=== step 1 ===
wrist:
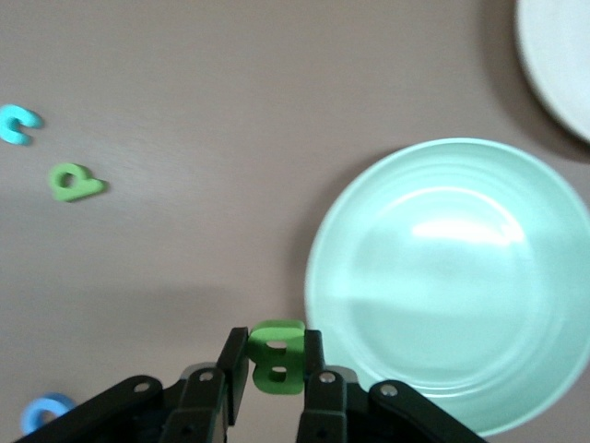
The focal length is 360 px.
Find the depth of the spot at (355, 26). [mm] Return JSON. {"answer_mm": 247}
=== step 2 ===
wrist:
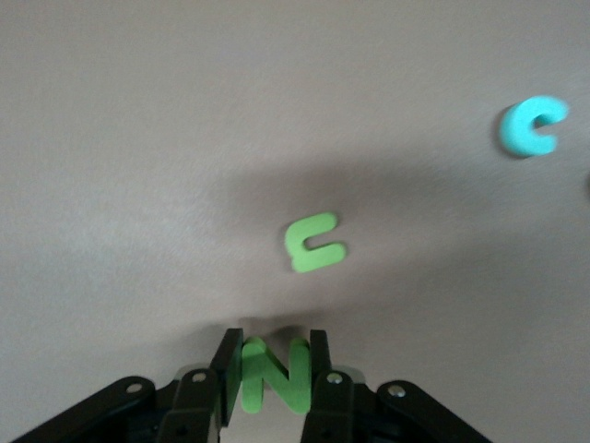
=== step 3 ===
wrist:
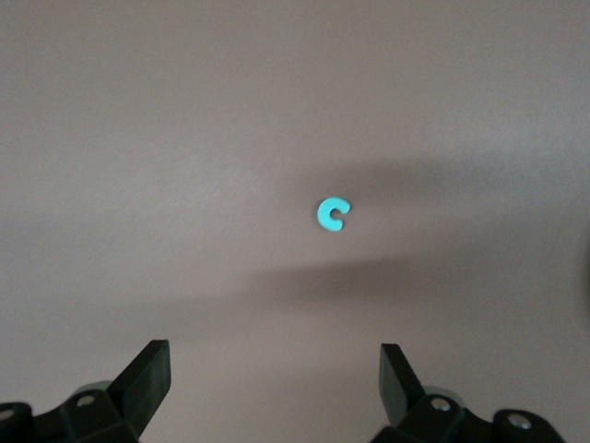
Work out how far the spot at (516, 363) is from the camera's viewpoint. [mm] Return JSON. {"answer_mm": 280}
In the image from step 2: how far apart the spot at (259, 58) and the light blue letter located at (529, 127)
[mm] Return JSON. {"answer_mm": 122}
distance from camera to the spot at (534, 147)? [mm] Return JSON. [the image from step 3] {"answer_mm": 263}
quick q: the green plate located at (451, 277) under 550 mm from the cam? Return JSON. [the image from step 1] {"answer": true}
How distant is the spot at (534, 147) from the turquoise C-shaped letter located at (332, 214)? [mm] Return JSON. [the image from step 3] {"answer_mm": 159}
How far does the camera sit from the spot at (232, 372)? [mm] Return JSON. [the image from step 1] {"answer_mm": 126}
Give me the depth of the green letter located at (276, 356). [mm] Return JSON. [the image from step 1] {"answer_mm": 144}
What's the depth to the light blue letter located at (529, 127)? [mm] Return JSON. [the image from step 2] {"answer_mm": 154}
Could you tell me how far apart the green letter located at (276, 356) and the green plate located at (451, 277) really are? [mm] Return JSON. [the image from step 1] {"answer_mm": 160}
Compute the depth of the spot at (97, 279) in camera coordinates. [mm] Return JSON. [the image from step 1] {"answer_mm": 247}
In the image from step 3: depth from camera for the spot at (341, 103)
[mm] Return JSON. {"answer_mm": 263}
